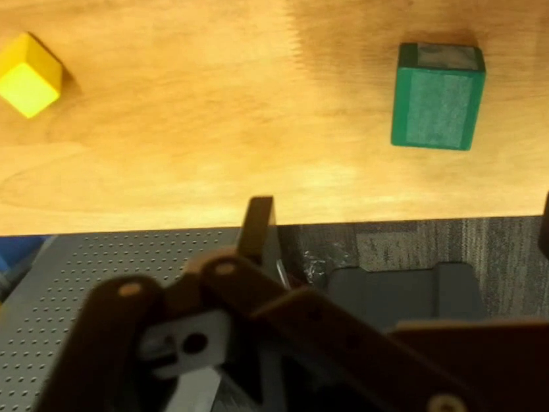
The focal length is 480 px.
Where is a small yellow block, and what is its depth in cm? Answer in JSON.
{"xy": [27, 68], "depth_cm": 24.1}
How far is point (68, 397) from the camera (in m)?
0.07
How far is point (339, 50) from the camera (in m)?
0.23
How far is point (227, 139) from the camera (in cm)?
27.3
